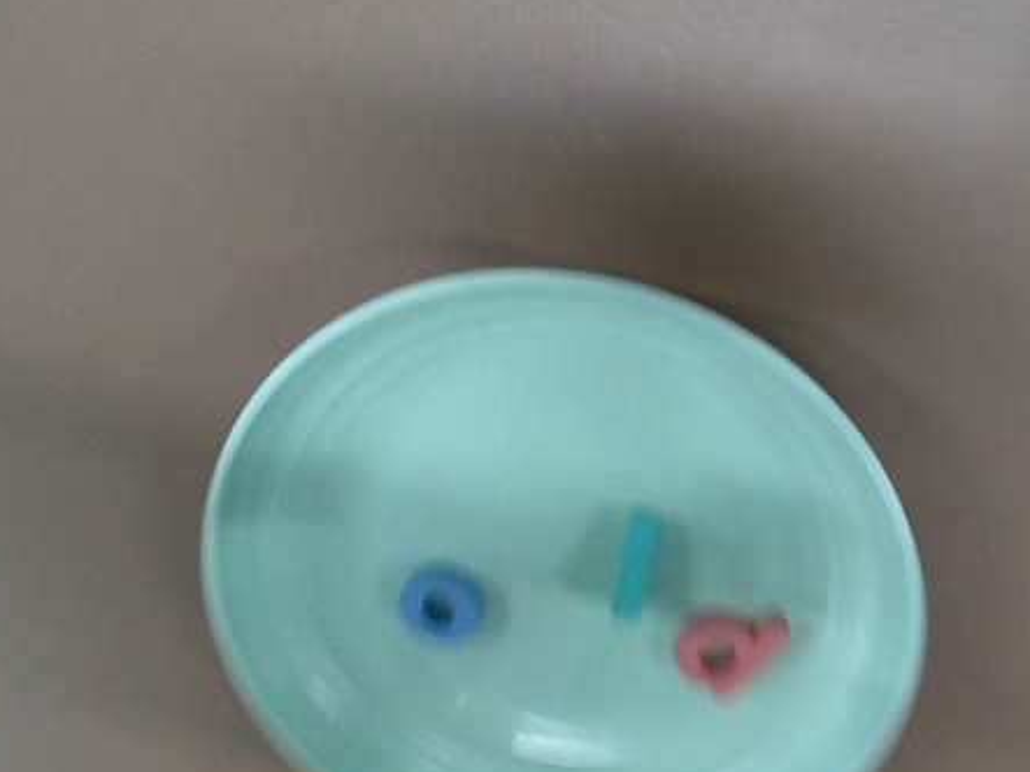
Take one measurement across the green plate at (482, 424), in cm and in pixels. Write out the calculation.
Real size ≈ 19.2 cm
Edge pixels: (205, 581), (919, 581)
Size in pixels = 919 - 205 = 714 px
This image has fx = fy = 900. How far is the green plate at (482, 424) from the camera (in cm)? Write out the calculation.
Depth = focal length · real size / size in pixels = 900 · 19.2 / 714 = 24.2 cm
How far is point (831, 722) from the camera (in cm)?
26.3
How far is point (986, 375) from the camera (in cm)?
23.1
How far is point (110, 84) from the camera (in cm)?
22.0
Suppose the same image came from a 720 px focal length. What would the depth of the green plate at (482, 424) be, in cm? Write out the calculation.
Depth = focal length · real size / size in pixels = 720 · 19.2 / 714 = 19.4 cm
